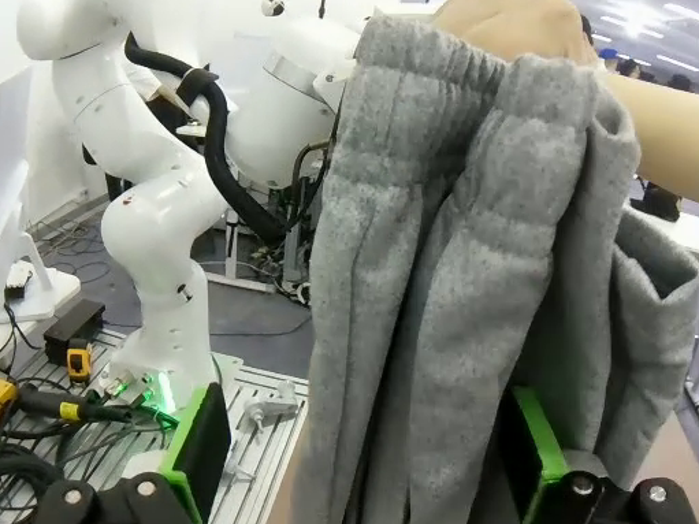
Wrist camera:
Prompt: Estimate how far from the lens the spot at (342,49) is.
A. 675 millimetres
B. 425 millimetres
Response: B.

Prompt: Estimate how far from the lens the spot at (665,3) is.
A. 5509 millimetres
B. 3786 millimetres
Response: B.

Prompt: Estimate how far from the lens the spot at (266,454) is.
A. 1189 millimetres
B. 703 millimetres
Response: B.

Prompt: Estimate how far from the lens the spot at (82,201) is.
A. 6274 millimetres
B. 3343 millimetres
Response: B.

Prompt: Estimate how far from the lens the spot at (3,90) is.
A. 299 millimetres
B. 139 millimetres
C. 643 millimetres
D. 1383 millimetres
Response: C.

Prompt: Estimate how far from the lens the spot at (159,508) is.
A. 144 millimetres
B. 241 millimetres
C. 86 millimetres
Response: C.

